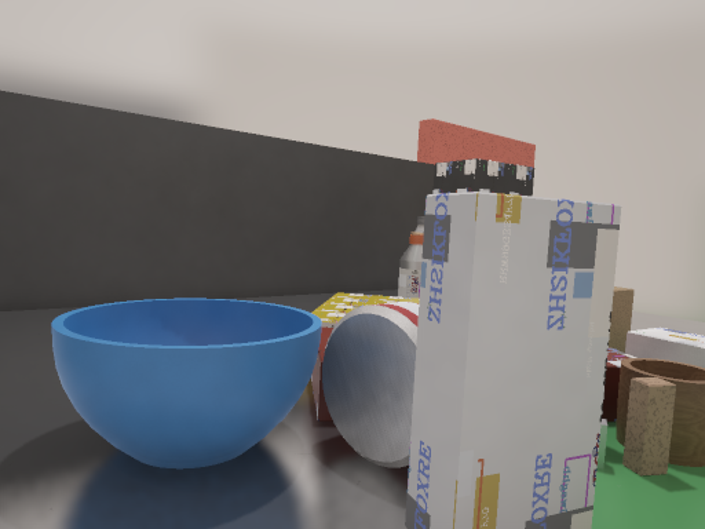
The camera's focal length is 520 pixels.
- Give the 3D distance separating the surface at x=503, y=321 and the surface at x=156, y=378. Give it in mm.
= 145
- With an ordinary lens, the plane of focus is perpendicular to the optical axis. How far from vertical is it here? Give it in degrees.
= 5
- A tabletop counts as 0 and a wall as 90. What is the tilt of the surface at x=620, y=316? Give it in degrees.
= 90
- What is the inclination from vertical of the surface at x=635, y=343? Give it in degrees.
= 0
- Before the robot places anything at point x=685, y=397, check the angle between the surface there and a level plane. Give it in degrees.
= 90
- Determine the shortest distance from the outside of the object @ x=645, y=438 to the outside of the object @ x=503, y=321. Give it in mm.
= 74
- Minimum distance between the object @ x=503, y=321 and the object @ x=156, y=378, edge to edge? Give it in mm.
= 65
